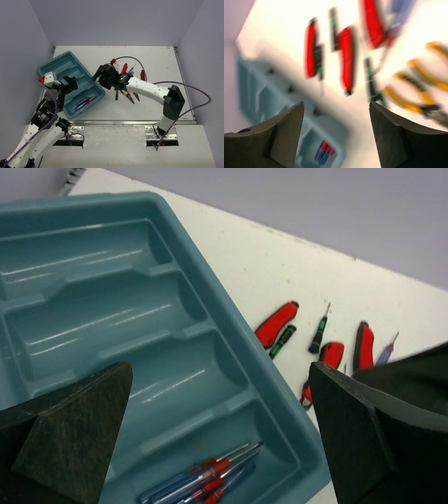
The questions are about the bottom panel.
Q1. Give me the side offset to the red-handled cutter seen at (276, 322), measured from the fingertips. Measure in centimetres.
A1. right: 8.7

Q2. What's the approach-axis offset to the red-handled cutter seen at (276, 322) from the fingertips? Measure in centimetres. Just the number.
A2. 26.9

